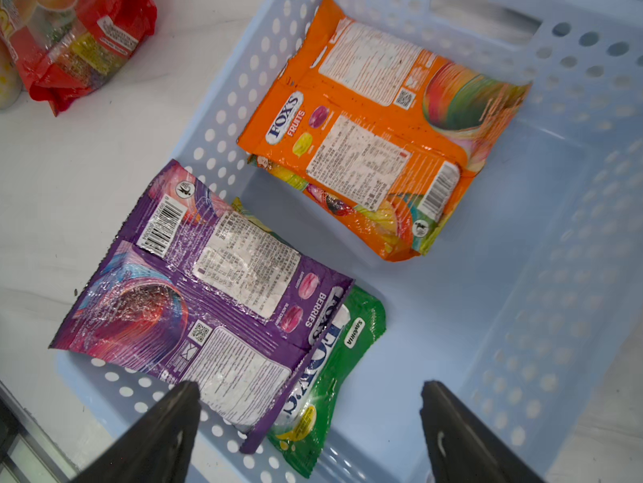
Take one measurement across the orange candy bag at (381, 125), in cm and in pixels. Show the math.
Physical size ≈ 16.1 cm
Edges: (286, 67), (471, 181)
Size in pixels = √((471 - 286)² + (181 - 67)²) = 217 px
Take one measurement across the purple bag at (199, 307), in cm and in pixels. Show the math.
Physical size ≈ 14.9 cm
Edges: (108, 251), (302, 371)
Size in pixels = √((302 - 108)² + (371 - 251)²) = 228 px
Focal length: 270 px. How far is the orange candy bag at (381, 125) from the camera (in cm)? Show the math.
Depth = focal length · physical size / size in pixels = 270 · 16.1 / 217 = 20.0 cm
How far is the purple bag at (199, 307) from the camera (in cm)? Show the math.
Depth = focal length · physical size / size in pixels = 270 · 14.9 / 228 = 17.6 cm
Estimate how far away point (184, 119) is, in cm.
28.0
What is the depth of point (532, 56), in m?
0.175
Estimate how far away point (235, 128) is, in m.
0.216
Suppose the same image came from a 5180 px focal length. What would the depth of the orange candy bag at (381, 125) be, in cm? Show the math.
Depth = focal length · physical size / size in pixels = 5180 · 16.1 / 217 = 384.3 cm
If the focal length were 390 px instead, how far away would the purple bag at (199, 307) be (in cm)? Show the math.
Depth = focal length · physical size / size in pixels = 390 · 14.9 / 228 = 25.5 cm
